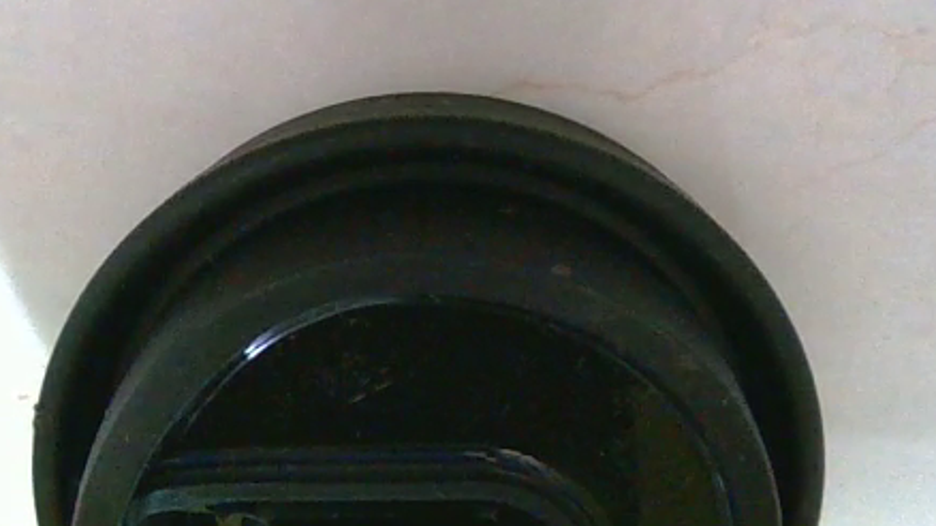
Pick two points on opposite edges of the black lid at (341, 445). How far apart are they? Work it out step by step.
True size ≈ 9.1 cm
Opposite edges: (37, 445), (819, 445)
Size in the image = 819 − 37 = 782 px
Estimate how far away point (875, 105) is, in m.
0.095
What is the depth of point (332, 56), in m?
0.097
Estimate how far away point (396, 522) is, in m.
0.082
